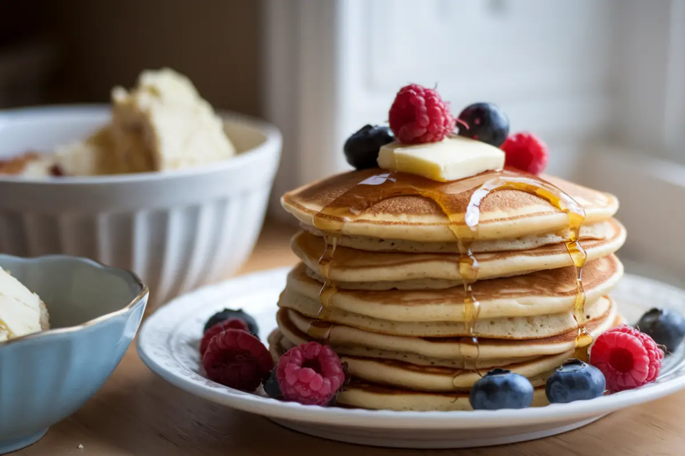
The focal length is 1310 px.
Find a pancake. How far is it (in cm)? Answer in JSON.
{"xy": [438, 346], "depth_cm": 38.0}
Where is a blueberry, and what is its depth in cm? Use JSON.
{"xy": [501, 391], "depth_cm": 36.6}
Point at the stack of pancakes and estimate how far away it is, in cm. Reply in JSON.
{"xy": [428, 289], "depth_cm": 38.5}
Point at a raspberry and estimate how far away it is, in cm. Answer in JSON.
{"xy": [626, 358], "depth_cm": 38.6}
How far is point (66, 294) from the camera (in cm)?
42.9
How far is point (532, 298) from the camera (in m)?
0.381
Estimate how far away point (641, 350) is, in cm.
38.5
